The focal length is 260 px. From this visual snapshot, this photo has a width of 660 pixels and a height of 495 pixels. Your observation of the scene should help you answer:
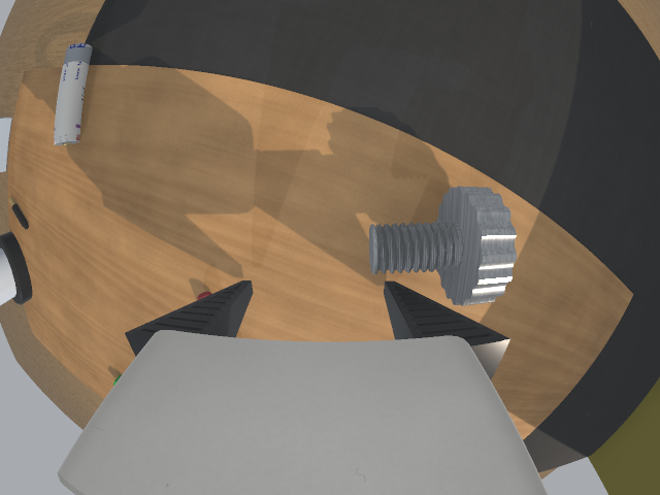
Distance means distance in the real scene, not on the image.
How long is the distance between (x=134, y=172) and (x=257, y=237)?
8.6cm

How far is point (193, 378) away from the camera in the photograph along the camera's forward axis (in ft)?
0.144

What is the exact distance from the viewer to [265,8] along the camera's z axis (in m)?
0.090

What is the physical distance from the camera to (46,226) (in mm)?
133

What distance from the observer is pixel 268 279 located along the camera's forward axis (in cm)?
13.2

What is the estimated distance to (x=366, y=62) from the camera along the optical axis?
0.098 m

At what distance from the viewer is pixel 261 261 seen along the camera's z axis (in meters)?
0.129

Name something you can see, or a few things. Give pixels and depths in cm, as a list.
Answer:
- battery (75, 106): 9.4 cm
- bolt (455, 244): 9.0 cm

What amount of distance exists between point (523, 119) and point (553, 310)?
0.417 feet

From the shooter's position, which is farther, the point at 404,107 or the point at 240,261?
the point at 240,261

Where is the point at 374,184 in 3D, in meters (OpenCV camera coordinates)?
(0.020, -0.029, 0.115)

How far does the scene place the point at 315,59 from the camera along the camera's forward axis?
0.099 m

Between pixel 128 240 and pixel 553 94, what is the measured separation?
27.0 cm

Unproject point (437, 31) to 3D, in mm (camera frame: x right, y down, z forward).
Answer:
(53, -106, 90)

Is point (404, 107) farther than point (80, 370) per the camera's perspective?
No

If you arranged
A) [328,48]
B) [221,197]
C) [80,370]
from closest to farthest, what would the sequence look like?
[328,48]
[221,197]
[80,370]

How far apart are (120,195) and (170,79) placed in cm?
7.5

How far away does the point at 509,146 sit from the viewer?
0.105 meters
